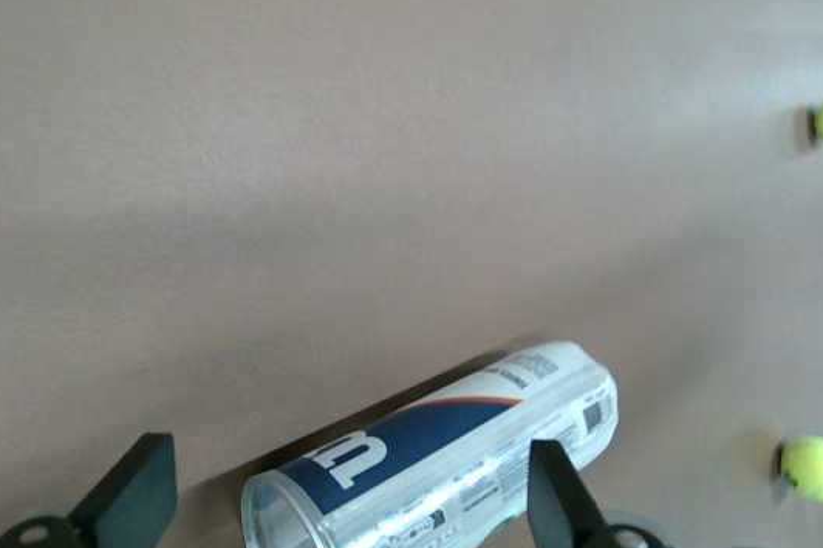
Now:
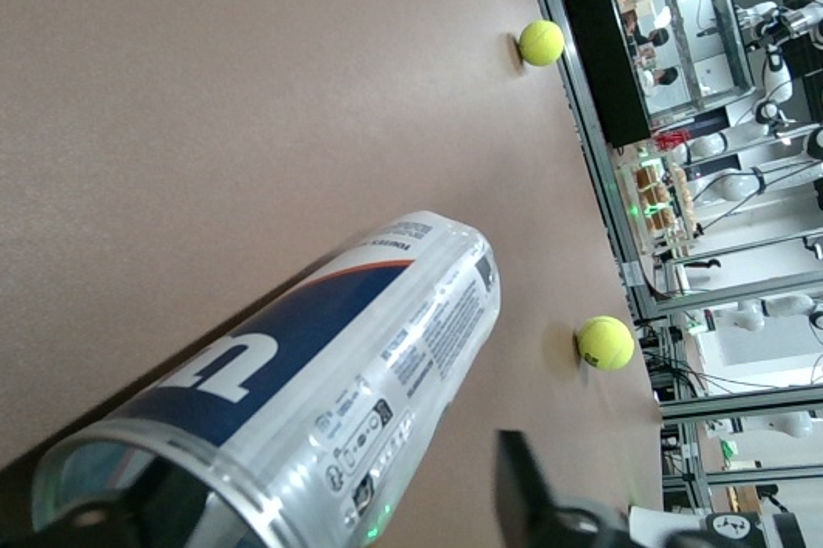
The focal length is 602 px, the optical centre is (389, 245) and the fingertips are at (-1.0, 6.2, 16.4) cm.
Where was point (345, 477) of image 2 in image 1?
out of view
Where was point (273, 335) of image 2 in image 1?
[387, 443]
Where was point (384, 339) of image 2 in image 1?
[461, 466]
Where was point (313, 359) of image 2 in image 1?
[402, 472]
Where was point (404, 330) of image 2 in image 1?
[481, 461]
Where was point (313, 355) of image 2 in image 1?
[404, 468]
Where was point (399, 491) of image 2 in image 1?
out of view
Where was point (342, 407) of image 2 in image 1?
[407, 510]
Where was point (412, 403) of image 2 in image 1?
[466, 516]
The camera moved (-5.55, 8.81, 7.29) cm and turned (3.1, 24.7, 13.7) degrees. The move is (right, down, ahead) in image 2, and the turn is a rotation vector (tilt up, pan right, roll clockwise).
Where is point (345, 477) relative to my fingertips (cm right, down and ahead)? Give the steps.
Match in image 1: out of view, so can't triangulate
Depth ≈ 14.3 cm
Right of the camera = (x - centre x) * depth / focal length = (345 - 389) * 14.3 / 602 = -1.0 cm
Down from the camera = (y - centre y) * depth / focal length = (477 - 245) * 14.3 / 602 = 5.5 cm
From the fingertips = (right, down, depth) - fingertips = (-1.0, 5.5, 14.3) - (-1.0, 6.2, 16.4) = (0.0, -0.7, -2.1) cm
Between the fingers? yes
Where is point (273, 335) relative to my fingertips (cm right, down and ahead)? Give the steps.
Match in image 1: (387, 443)
Lens distortion: small
Without the rotation = (387, 443) rotated by (-3.1, -24.7, -13.7) degrees = (169, 526)
Shift in y = 526 - 335 = 191 px
Pixels from centre = 526 - 245 = 281 px
Depth = (focal length * move down - pixels from centre * move ahead) / shift = (602 * 8.81 - 281 * 7.29) / 191 = (5303.62 - 2048.49) / 191 = 3255.13 / 191 = 17.0 cm
Right of the camera = (x - centre x) * depth / focal length = (273 - 389) * 17.0 / 602 = -3.3 cm
Down from the camera = (y - centre y) * depth / focal length = (335 - 245) * 17.0 / 602 = 2.5 cm
From the fingertips = (right, down, depth) - fingertips = (-3.3, 2.5, 17.0) - (-1.0, 6.2, 16.4) = (-2.3, -3.7, 0.6) cm
Between the fingers? no
